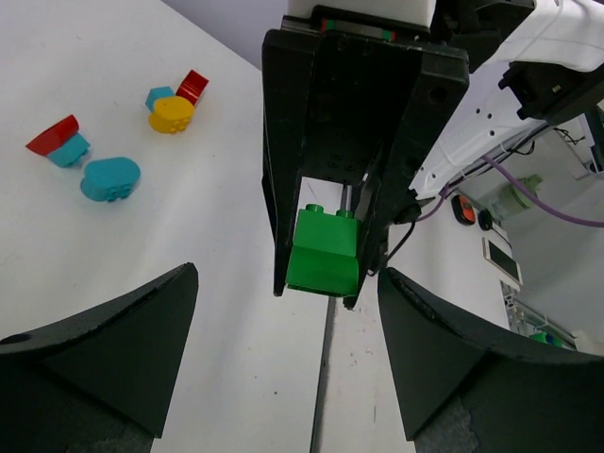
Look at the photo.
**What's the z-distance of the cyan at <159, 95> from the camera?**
That's 528mm.

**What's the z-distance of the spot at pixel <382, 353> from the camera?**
That's 582mm.

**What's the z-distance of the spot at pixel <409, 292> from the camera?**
That's 114mm.

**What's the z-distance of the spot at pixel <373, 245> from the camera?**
That's 179mm.

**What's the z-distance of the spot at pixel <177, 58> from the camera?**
That's 631mm.

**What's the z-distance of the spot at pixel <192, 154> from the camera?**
That's 553mm.

